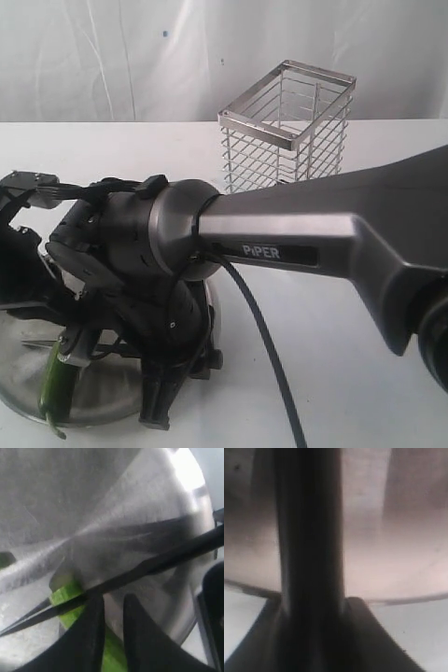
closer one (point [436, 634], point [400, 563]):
point [400, 563]
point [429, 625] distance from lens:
164 millimetres
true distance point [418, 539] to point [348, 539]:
24 millimetres
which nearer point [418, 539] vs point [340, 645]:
point [340, 645]
